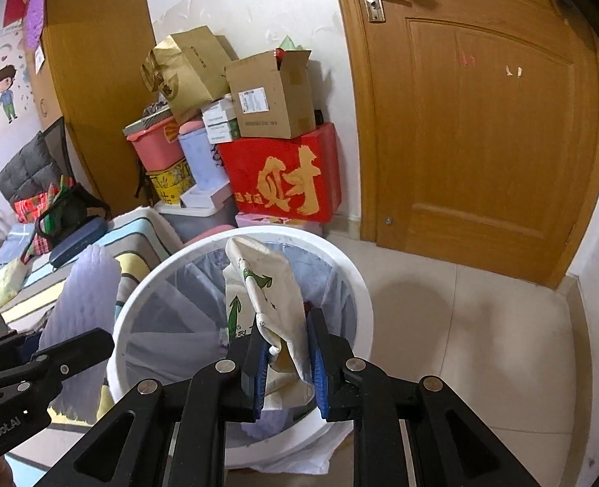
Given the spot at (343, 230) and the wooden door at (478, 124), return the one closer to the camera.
The wooden door at (478, 124).

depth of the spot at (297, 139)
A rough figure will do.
71cm.

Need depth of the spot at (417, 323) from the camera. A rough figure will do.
70cm.

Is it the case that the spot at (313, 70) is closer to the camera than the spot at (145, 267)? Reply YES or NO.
NO.

